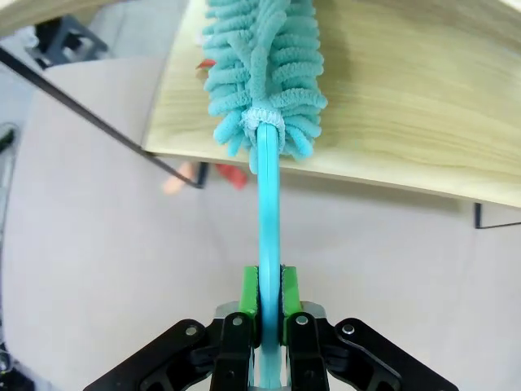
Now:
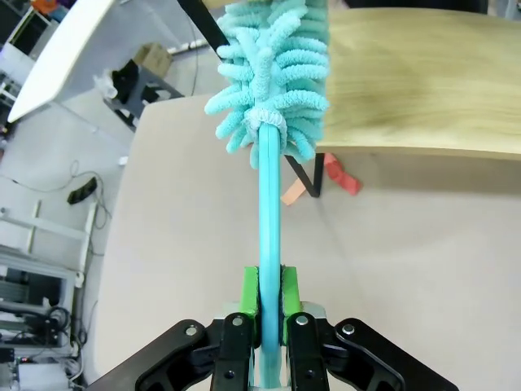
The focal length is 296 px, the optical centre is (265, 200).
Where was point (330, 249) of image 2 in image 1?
[209, 246]
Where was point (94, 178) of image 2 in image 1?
[12, 130]
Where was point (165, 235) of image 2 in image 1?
[54, 215]
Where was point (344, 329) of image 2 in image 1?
on the gripper
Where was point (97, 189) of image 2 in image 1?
[15, 142]
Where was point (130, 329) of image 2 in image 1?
[30, 310]
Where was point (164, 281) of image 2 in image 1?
[54, 264]
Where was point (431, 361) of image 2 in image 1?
hidden
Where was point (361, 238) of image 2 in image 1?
[242, 237]
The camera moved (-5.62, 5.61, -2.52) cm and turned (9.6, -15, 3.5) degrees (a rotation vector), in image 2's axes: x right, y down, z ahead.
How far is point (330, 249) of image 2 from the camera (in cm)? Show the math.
In image 1: (209, 246)
Lens distortion: small
Corrected for the turn = (209, 246) rotated by (-9.6, 15, -3.5) degrees = (291, 299)
Shift in y = 299 - 249 = 50 px
Pixels from centre = 299 - 200 = 99 px
Depth = (focal length * move down - pixels from centre * move ahead) / shift = (296 * 5.61 - 99 * (-2.52)) / 50 = (1660.56 - (-249.48)) / 50 = 1910.04 / 50 = 38.2 cm
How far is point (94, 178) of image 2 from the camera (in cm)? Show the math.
In image 1: (12, 130)
Lens distortion: too large to triangulate
Depth by eye ≈ 189.5 cm
